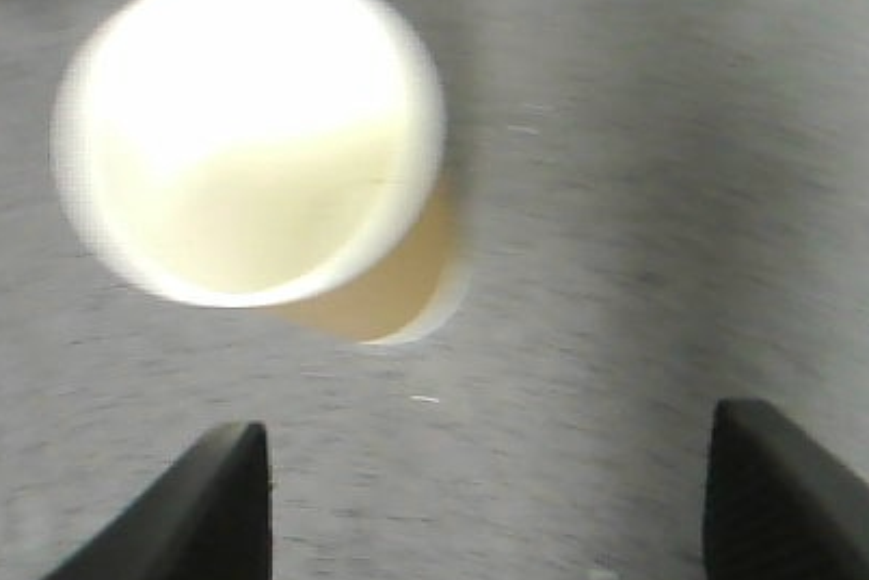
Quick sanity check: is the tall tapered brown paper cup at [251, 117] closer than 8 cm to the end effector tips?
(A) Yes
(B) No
(B)
